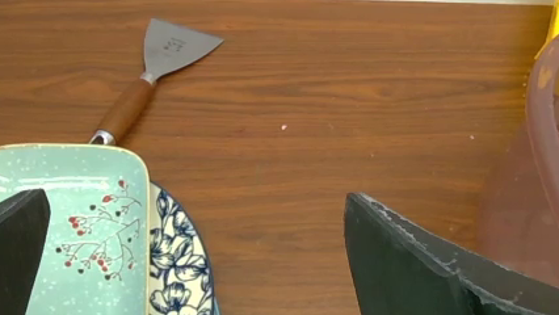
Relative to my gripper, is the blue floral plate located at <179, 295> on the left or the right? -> Left.
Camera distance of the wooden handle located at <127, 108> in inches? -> That's 18.9 inches.
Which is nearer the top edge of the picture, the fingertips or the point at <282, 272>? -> The fingertips are closer to the top edge than the point at <282, 272>.
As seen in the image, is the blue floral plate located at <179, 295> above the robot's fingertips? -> No.
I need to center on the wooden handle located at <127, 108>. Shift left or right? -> Left, I think.
